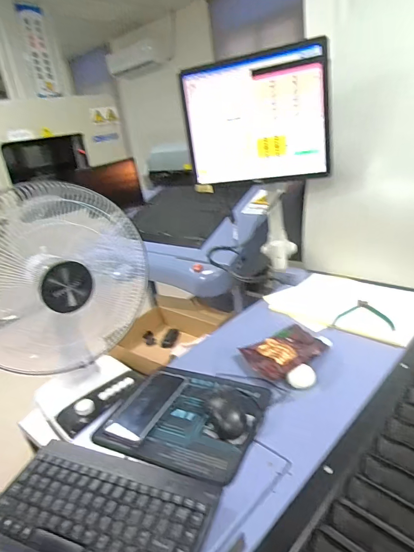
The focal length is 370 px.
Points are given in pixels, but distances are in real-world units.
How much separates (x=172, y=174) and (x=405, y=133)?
1531mm

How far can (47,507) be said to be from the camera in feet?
1.535

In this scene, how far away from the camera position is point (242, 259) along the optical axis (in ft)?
5.644

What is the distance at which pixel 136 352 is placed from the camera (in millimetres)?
1347

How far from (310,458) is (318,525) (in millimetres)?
93

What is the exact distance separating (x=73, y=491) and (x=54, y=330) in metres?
0.722

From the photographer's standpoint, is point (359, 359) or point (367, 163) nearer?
point (359, 359)

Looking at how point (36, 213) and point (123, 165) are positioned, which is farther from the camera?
point (123, 165)

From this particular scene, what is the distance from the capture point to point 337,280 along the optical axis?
3.288ft

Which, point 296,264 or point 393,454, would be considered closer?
point 393,454

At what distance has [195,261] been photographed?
173.3cm

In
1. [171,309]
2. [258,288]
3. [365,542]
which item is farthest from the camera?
[258,288]

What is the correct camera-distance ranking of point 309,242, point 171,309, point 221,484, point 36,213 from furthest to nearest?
point 171,309 > point 309,242 > point 36,213 > point 221,484

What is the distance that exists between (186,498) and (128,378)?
64.5cm

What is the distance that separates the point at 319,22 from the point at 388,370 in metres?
1.654

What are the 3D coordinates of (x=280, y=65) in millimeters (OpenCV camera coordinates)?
(170, -487, 848)

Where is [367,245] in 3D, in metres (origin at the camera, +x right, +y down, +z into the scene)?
(0.432, -0.081, 0.985)

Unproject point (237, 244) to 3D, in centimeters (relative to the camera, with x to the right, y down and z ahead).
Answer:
(14.3, -14.5, 170.7)

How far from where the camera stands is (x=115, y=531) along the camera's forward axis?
16.94 inches

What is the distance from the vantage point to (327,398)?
2.056 feet

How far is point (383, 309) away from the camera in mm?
831

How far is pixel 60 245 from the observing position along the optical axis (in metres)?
1.002

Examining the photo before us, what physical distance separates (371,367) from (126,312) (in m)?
0.663
